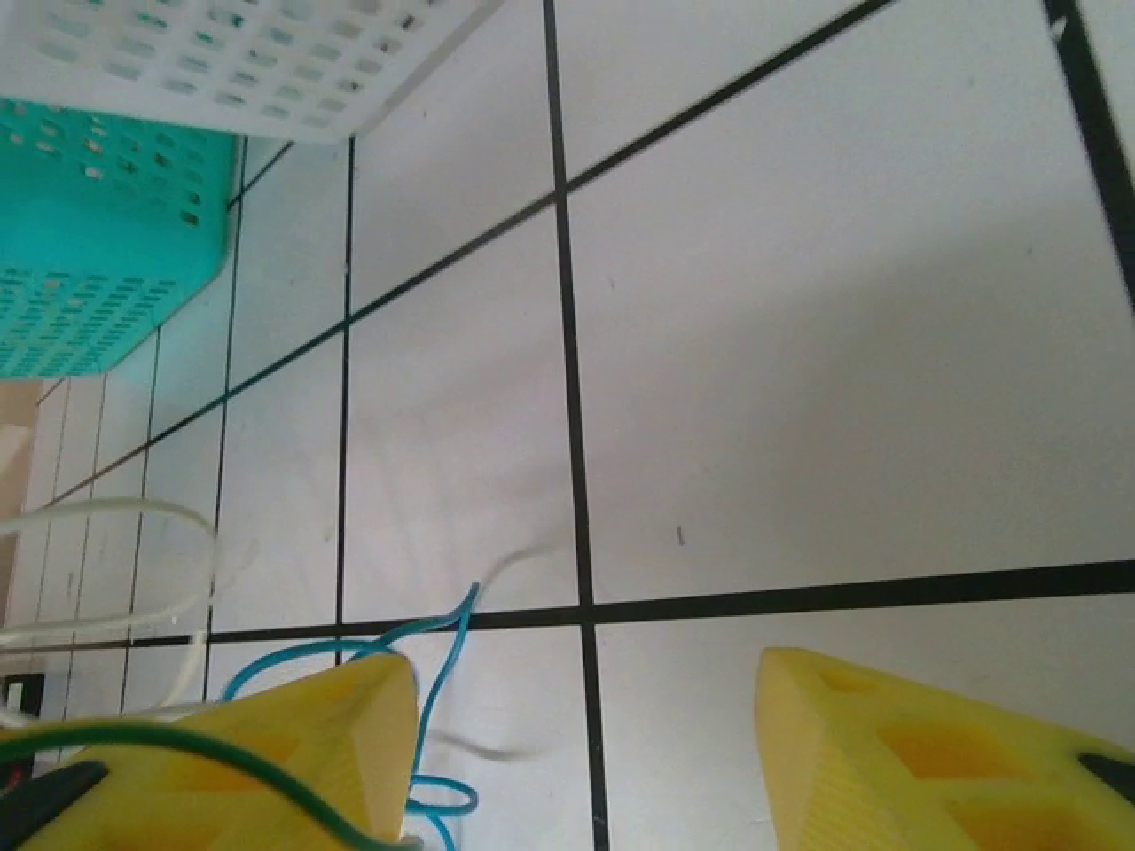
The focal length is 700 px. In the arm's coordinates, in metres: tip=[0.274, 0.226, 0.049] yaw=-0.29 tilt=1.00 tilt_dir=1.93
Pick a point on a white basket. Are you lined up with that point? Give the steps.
White basket: pixel (289, 70)
Where the gripper would land if lowered vertically: (738, 675)
Error right in the image ≈ -0.102 m
Error up in the image ≈ 0.164 m
Image right, in the arm's axes = (cos(yaw), sin(yaw)) = (cos(-0.29), sin(-0.29)) = (0.958, -0.286)
Image up, in the arm's axes = (-sin(yaw), cos(yaw)) = (0.286, 0.958)
Move = error right * image right + error up * image up = -0.102 * (0.958, -0.286) + 0.164 * (0.286, 0.958) = (-0.051, 0.186) m
Goal = tip + move = (0.274, 0.226) + (-0.051, 0.186) = (0.223, 0.412) m
Distance to move = sqrt((-0.051)^2 + 0.186^2) = 0.193 m
Lined up (within 0.02 m)? 0.193 >= 0.02, so no
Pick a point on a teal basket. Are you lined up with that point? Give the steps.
Teal basket: pixel (112, 202)
Where the gripper would land if lowered vertically: (738, 675)
Error right in the image ≈ -0.230 m
Error up in the image ≈ 0.175 m
Image right, in the arm's axes = (cos(yaw), sin(yaw)) = (cos(-0.29), sin(-0.29)) = (0.958, -0.286)
Image up, in the arm's axes = (-sin(yaw), cos(yaw)) = (0.286, 0.958)
Move = error right * image right + error up * image up = -0.230 * (0.958, -0.286) + 0.175 * (0.286, 0.958) = (-0.170, 0.233) m
Goal = tip + move = (0.274, 0.226) + (-0.170, 0.233) = (0.104, 0.459) m
Distance to move = sqrt((-0.170)^2 + 0.233^2) = 0.288 m
Lined up (within 0.02 m)? 0.288 >= 0.02, so no
